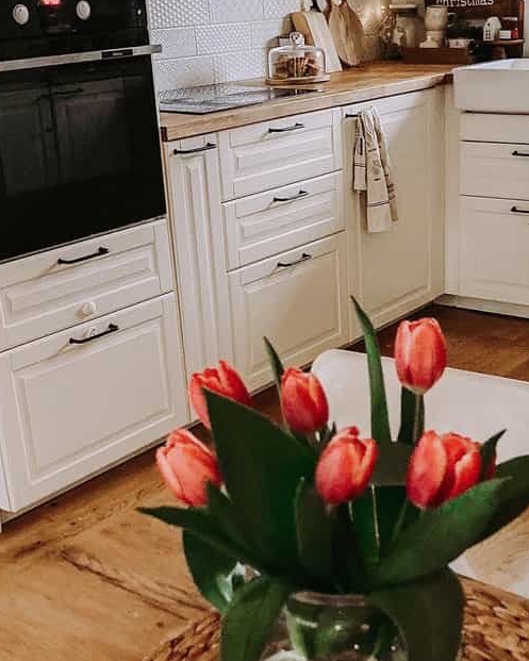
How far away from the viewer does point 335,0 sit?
4.17 metres

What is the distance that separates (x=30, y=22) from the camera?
7.94ft

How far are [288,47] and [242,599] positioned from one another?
335 centimetres

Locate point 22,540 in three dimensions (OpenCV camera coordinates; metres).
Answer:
(-0.59, 0.52, 2.61)

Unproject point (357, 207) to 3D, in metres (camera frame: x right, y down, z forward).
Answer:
(0.32, -0.42, 3.58)

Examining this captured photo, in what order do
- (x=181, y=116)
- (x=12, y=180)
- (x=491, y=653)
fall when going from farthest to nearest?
(x=181, y=116), (x=12, y=180), (x=491, y=653)

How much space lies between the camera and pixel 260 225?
125 inches

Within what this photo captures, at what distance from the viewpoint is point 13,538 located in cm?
263

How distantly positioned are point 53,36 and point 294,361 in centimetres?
134

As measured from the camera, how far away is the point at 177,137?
283cm

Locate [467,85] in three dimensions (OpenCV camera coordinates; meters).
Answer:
(0.75, -0.90, 3.82)

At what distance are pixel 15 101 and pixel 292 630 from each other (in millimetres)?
1998

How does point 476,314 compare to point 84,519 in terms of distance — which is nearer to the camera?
point 84,519

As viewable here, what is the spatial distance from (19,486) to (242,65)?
1953mm

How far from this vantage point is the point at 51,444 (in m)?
2.66

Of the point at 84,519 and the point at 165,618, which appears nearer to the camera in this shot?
the point at 165,618

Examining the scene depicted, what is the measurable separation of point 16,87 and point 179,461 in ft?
6.34

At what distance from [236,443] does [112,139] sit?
2.12m

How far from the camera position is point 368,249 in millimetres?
3677

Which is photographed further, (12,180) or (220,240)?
(220,240)

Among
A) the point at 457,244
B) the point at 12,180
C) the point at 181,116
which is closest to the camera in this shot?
the point at 12,180

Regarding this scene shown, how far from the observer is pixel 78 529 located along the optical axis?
2.63 metres

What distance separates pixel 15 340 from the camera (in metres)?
2.53
